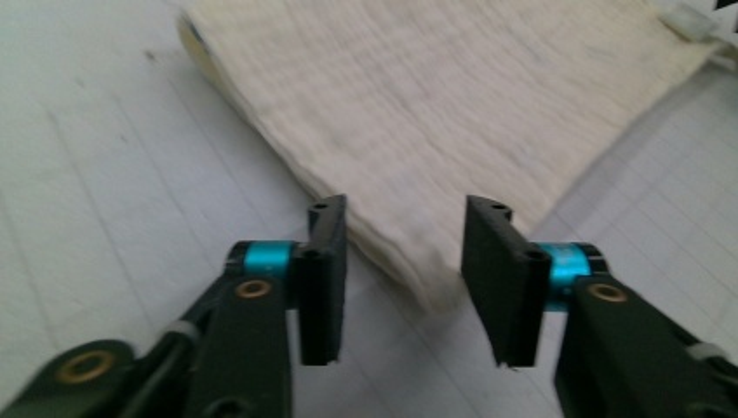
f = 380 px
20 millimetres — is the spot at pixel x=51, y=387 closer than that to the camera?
Nope.
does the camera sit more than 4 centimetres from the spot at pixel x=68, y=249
Yep.
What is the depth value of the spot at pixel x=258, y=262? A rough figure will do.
8 centimetres.
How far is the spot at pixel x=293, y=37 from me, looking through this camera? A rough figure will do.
16 centimetres.
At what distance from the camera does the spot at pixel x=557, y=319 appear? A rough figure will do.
11 centimetres.
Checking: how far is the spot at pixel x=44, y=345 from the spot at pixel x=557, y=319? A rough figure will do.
14 centimetres.
